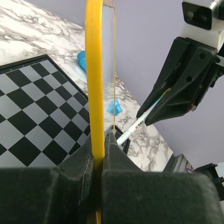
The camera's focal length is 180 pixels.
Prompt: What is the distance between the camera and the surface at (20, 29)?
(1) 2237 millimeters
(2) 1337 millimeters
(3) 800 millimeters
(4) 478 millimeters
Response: 4

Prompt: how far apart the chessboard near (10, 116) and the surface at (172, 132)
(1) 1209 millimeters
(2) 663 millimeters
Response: 2

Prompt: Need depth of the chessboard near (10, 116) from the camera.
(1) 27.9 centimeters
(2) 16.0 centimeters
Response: 1

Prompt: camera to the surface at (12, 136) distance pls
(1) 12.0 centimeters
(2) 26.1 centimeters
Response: 2

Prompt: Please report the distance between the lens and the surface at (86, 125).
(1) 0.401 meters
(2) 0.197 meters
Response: 1

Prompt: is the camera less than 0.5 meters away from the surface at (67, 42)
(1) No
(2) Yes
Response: 1

